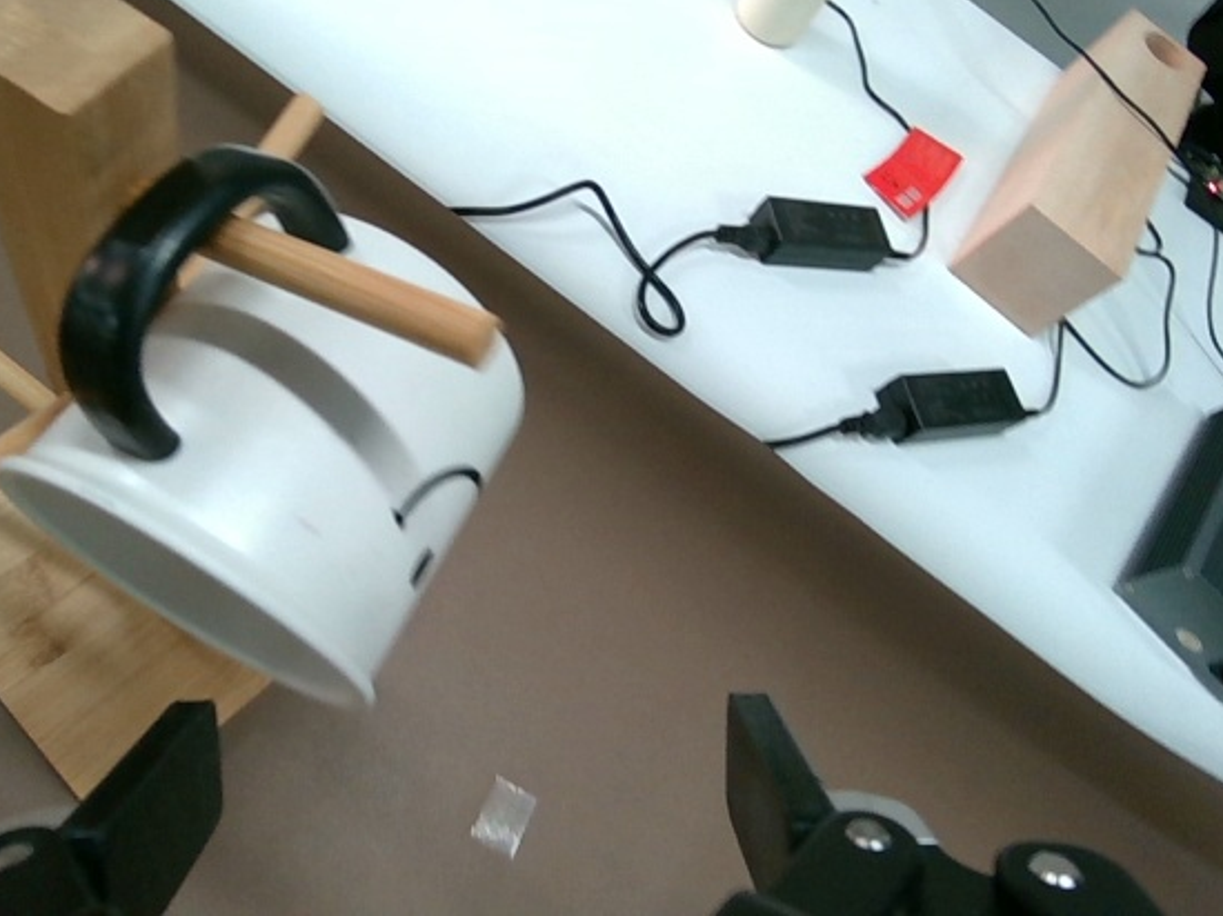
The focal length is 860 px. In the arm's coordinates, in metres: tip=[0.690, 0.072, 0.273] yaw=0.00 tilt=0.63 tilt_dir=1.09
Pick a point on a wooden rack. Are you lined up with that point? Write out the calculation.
Wooden rack: pixel (45, 81)
Spot straight below the gripper: (325, 778)
Gap right in the picture ~ -0.086 m
Gap up in the picture ~ 0.090 m
Picture right, in the arm's axes = (cos(yaw), sin(yaw)) = (cos(0.00), sin(0.00)) = (1.000, 0.000)
Picture up, in the arm's axes = (-sin(yaw), cos(yaw)) = (0.000, 1.000)
Move = gap right * picture right + gap up * picture up = -0.086 * (1.000, 0.000) + 0.090 * (0.000, 1.000) = (-0.086, 0.090) m
Goal = tip + move = (0.690, 0.072) + (-0.086, 0.090) = (0.604, 0.162) m
Length of the move = sqrt((-0.086)**2 + 0.090**2) = 0.124 m
Lined up (within 0.02 m)? 0.124 >= 0.02, so no
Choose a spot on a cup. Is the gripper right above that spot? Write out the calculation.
Cup: pixel (292, 483)
Spot straight below the gripper: (325, 778)
Gap right in the picture ~ -0.039 m
Gap up in the picture ~ 0.040 m
Picture right, in the arm's axes = (cos(yaw), sin(yaw)) = (cos(0.00), sin(0.00)) = (1.000, 0.000)
Picture up, in the arm's axes = (-sin(yaw), cos(yaw)) = (0.000, 1.000)
Move = gap right * picture right + gap up * picture up = -0.039 * (1.000, 0.000) + 0.040 * (0.000, 1.000) = (-0.039, 0.040) m
Goal = tip + move = (0.690, 0.072) + (-0.039, 0.040) = (0.651, 0.112) m
Length of the move = sqrt((-0.039)**2 + 0.040**2) = 0.056 m
Lined up (within 0.02 m)? 0.056 >= 0.02, so no
